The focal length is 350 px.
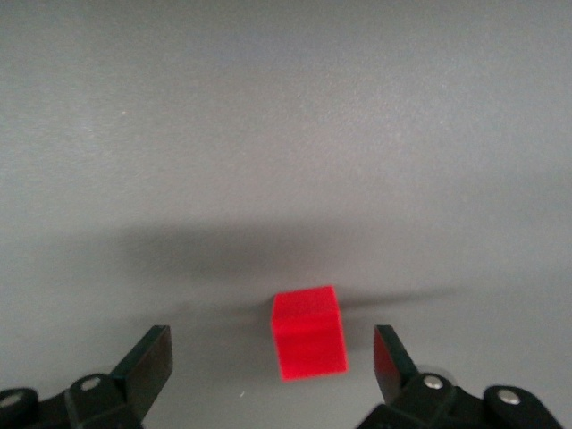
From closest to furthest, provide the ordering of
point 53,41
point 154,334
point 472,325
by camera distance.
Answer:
1. point 154,334
2. point 53,41
3. point 472,325

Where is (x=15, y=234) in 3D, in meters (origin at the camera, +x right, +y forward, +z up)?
(-0.163, 0.205, -0.011)

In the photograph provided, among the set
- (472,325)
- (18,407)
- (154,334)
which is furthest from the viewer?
(472,325)

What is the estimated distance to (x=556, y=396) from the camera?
0.22 metres

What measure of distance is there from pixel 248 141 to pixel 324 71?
0.06 m

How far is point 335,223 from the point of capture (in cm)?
20.3

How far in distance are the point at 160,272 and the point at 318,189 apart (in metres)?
0.11

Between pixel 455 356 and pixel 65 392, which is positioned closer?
pixel 65 392

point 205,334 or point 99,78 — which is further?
point 205,334

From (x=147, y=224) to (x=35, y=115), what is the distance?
0.286 feet

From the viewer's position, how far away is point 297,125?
0.20 m

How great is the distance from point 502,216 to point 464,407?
13.9cm

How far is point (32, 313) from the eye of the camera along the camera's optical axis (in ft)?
0.70

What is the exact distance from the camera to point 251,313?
211 millimetres

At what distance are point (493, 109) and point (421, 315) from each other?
127 millimetres

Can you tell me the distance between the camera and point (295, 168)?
0.650 feet

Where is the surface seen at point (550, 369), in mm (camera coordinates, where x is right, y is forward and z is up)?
(165, 216, -97)

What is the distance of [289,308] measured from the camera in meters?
0.18

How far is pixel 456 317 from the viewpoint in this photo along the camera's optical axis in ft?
0.69

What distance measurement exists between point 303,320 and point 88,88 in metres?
0.17

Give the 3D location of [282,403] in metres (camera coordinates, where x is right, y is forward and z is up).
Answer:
(-0.004, 0.220, -0.120)

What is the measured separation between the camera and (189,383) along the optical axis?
0.718ft
